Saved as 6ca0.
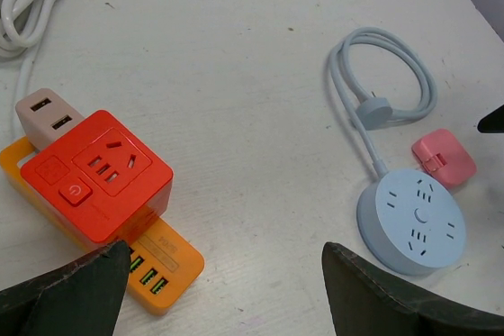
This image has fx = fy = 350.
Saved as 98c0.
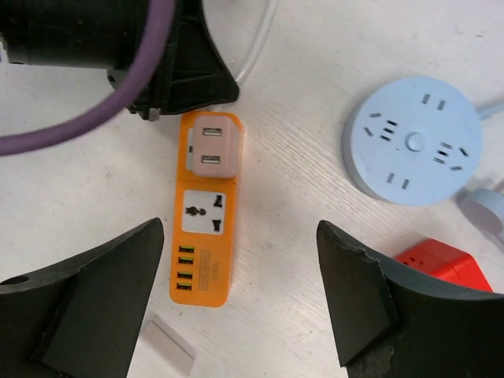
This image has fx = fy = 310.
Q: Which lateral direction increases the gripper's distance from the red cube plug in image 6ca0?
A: right
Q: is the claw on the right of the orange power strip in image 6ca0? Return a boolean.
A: True
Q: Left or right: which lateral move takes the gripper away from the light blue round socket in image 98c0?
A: left
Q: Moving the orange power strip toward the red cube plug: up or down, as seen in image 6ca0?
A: up
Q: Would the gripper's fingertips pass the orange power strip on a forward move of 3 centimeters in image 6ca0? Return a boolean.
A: False
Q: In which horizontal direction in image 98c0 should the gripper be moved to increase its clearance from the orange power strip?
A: right
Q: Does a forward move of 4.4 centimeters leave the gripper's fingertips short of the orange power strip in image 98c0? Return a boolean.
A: True
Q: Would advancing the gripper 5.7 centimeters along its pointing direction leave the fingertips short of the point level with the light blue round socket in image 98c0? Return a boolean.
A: True
